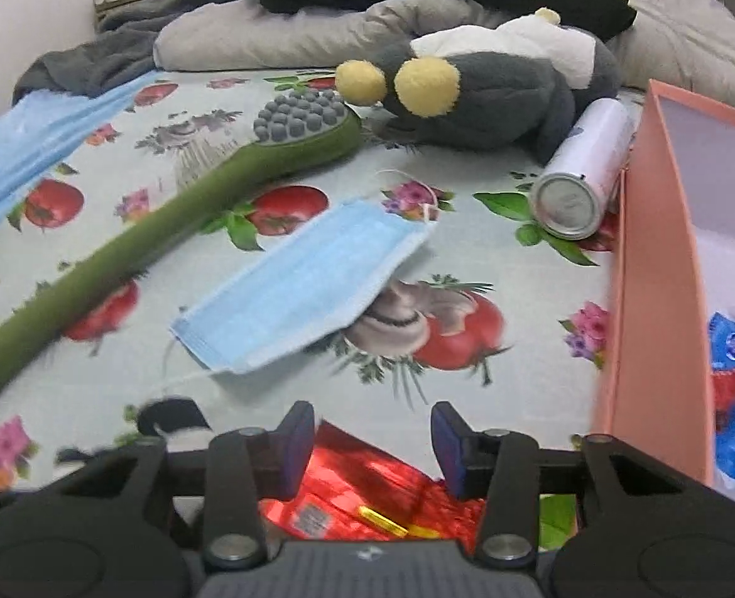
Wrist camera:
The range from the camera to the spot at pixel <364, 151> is 433 millimeters.
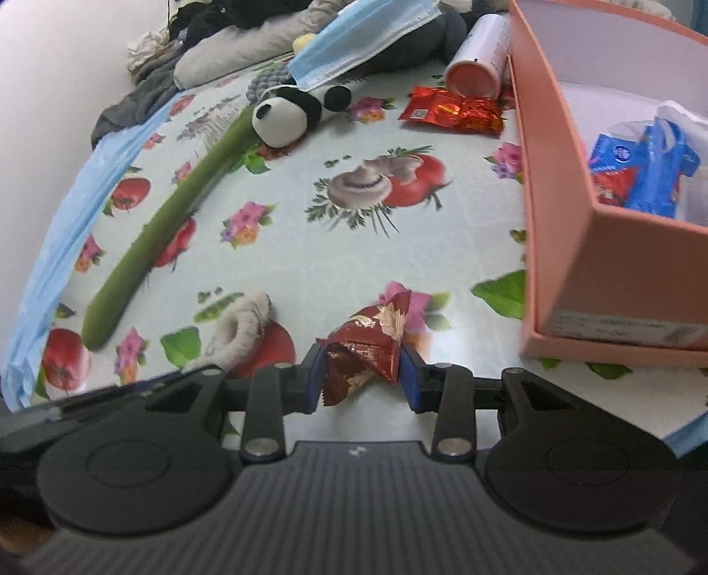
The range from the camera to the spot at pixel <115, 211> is 362 millimeters.
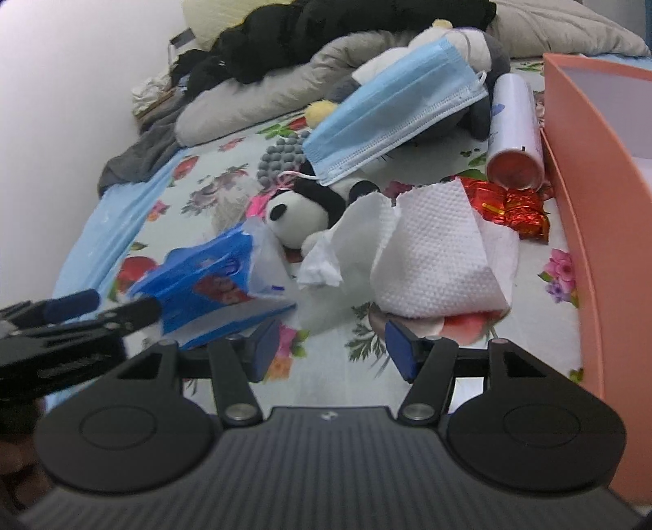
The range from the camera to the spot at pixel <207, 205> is 423 millimeters.
